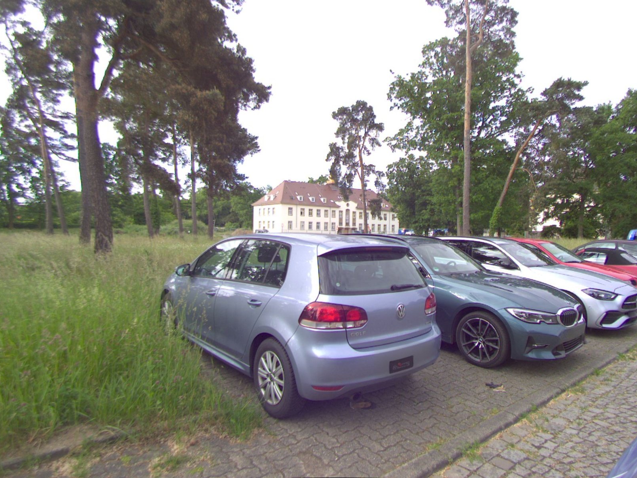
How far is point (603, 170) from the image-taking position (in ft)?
206

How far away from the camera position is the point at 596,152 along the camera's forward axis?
52.1 meters

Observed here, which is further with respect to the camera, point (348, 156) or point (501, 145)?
point (348, 156)

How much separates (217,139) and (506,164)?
5042 cm

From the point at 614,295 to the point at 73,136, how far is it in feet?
177

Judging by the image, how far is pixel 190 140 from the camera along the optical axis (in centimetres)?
1044

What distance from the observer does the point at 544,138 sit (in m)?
47.1

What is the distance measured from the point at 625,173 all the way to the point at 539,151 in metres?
24.8

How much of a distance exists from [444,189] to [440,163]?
4.29 meters

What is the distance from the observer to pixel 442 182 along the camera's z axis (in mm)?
51802

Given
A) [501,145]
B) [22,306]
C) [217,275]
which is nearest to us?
[22,306]

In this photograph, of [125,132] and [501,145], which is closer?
[125,132]

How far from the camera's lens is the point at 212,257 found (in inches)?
183

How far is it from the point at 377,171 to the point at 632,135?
130 feet

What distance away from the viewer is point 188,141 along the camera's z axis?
403 inches

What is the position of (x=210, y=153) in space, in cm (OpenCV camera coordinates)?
(-223, -171, 833)

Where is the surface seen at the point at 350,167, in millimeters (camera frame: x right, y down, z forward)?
(5198, -10845, 62321)

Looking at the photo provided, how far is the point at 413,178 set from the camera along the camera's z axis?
7880 cm

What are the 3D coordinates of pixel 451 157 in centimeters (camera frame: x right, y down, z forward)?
(1642, -967, 4798)

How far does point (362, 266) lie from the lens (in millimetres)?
3613

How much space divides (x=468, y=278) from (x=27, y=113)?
7.44 m

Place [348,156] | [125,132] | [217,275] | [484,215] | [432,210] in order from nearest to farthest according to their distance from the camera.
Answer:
[217,275]
[125,132]
[484,215]
[348,156]
[432,210]

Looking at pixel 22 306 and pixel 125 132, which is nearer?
pixel 22 306
